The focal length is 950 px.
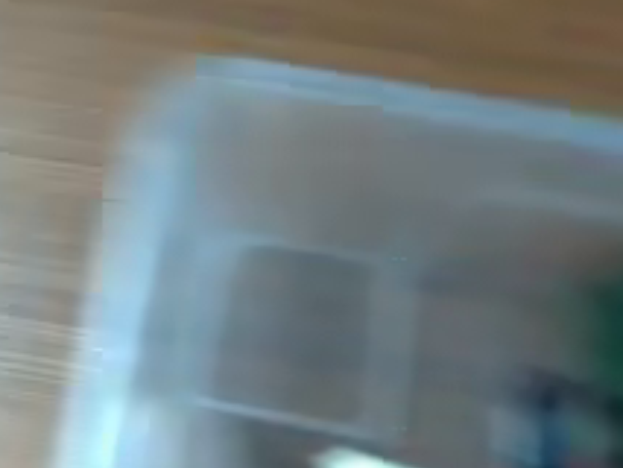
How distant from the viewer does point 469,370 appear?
38.2 cm

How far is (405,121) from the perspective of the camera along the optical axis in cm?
27.0

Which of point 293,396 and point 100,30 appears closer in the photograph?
point 293,396

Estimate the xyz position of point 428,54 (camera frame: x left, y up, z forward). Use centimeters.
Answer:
(-5.0, 7.9, 41.8)

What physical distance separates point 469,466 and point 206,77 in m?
0.19

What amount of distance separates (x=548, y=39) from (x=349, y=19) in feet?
0.28

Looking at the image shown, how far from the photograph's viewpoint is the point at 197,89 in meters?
0.26

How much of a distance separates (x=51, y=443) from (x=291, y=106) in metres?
0.18

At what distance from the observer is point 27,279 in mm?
382

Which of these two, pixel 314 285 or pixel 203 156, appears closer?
pixel 203 156

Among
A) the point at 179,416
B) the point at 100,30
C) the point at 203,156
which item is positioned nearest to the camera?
the point at 203,156

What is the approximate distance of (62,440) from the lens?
1.204ft

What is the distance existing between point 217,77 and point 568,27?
0.711 feet

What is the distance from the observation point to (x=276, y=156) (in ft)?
1.00

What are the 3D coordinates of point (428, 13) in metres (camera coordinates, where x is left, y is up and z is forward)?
(-0.051, 0.098, 0.424)

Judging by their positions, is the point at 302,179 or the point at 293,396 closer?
the point at 302,179

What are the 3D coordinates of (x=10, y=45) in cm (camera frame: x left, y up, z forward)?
(13.5, 8.5, 41.0)

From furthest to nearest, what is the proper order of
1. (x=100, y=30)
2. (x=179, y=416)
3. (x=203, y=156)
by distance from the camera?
(x=100, y=30) > (x=179, y=416) > (x=203, y=156)

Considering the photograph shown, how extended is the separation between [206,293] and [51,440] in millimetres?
83

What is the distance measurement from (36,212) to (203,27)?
0.360 ft

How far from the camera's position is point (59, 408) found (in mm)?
370

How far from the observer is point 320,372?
14.89 inches

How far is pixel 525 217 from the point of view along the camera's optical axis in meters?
0.33
